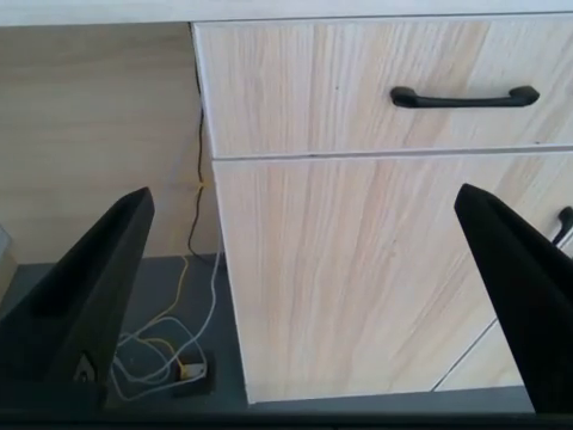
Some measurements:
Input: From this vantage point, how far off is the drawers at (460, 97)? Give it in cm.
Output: 37.5
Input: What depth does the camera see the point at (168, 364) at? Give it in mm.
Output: 1078
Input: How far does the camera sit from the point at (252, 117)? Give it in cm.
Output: 36.1
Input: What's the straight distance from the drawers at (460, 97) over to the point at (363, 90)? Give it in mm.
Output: 99
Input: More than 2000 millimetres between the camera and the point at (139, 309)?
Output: no
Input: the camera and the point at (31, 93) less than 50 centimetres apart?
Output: no
